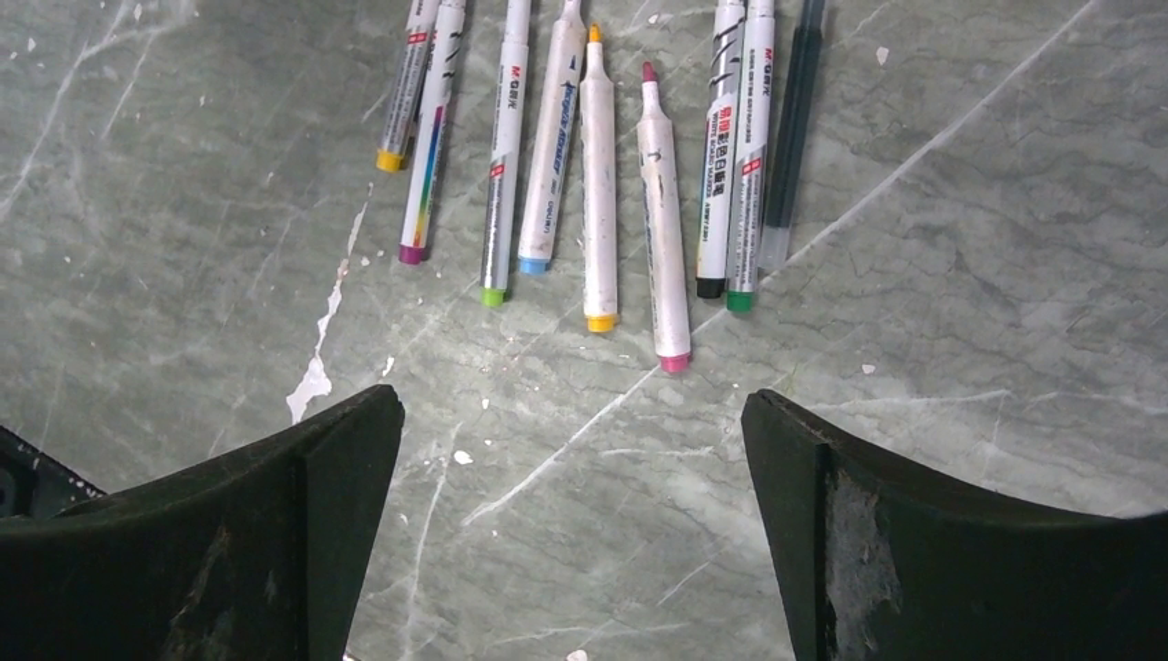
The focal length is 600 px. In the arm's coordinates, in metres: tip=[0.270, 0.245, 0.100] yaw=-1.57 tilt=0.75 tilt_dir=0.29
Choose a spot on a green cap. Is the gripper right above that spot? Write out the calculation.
Green cap: at (740, 299)
Going straight down, the gripper lands at: (640, 338)
Gap right in the image ≈ 0.038 m
Gap up in the image ≈ 0.018 m
Image right, in the arm's axes = (cos(yaw), sin(yaw)) = (cos(-1.57), sin(-1.57)) = (0.001, -1.000)
Image up, in the arm's axes = (-sin(yaw), cos(yaw)) = (1.000, 0.001)
Move = gap right * image right + gap up * image up = 0.038 * (0.001, -1.000) + 0.018 * (1.000, 0.001) = (0.018, -0.038) m
Target = tip + move = (0.270, 0.245) + (0.018, -0.038) = (0.288, 0.207) m
Distance to move = sqrt(0.018^2 + (-0.038)^2) = 0.042 m
Lined up (within 0.02 m)? 0.042 >= 0.02, so no
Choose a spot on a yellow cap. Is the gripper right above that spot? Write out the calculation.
Yellow cap: at (602, 324)
Going straight down, the gripper lands at: (640, 338)
Gap right in the image ≈ -0.013 m
Gap up in the image ≈ 0.007 m
Image right, in the arm's axes = (cos(yaw), sin(yaw)) = (cos(-1.57), sin(-1.57)) = (0.001, -1.000)
Image up, in the arm's axes = (-sin(yaw), cos(yaw)) = (1.000, 0.001)
Move = gap right * image right + gap up * image up = -0.013 * (0.001, -1.000) + 0.007 * (1.000, 0.001) = (0.007, 0.013) m
Target = tip + move = (0.270, 0.245) + (0.007, 0.013) = (0.277, 0.258) m
Distance to move = sqrt(0.007^2 + 0.013^2) = 0.015 m
Lined up (within 0.02 m)? 0.015 < 0.02, so yes
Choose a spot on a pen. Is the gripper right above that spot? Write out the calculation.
Pen: at (513, 55)
Going straight down, the gripper lands at: (640, 338)
Gap right in the image ≈ -0.046 m
Gap up in the image ≈ 0.107 m
Image right, in the arm's axes = (cos(yaw), sin(yaw)) = (cos(-1.57), sin(-1.57)) = (0.001, -1.000)
Image up, in the arm's axes = (-sin(yaw), cos(yaw)) = (1.000, 0.001)
Move = gap right * image right + gap up * image up = -0.046 * (0.001, -1.000) + 0.107 * (1.000, 0.001) = (0.107, 0.046) m
Target = tip + move = (0.270, 0.245) + (0.107, 0.046) = (0.377, 0.291) m
Distance to move = sqrt(0.107^2 + 0.046^2) = 0.116 m
Lined up (within 0.02 m)? 0.116 >= 0.02, so no
